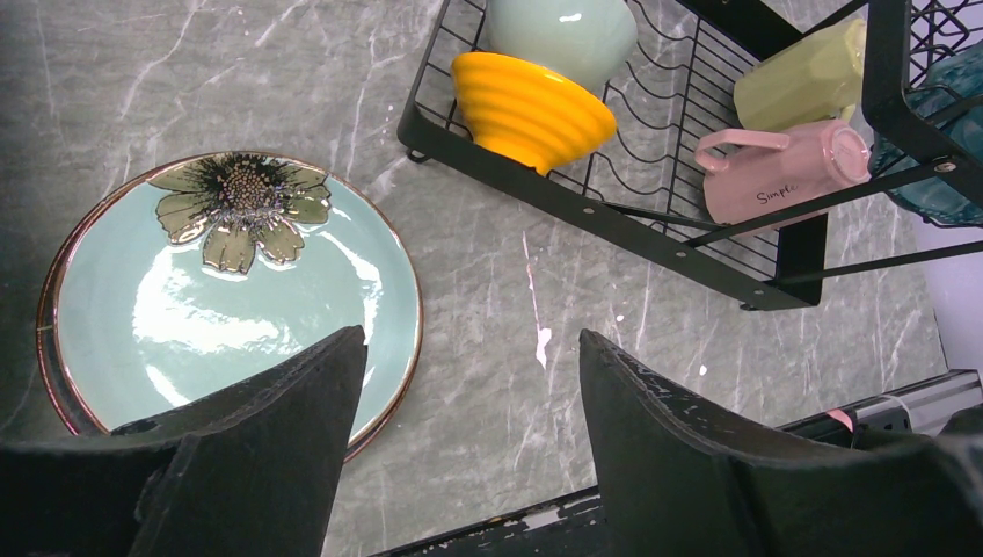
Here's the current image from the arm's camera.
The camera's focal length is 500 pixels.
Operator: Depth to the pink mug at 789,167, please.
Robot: 406 millimetres
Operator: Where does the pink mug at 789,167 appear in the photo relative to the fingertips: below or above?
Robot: Above
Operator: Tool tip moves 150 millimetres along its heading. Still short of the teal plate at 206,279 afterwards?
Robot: No
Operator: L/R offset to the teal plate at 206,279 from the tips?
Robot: Left 169 millimetres
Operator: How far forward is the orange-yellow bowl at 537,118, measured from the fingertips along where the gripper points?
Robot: 202 millimetres
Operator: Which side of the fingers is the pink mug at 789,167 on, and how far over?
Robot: Right 249 millimetres
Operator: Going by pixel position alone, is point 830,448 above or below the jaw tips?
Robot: Below
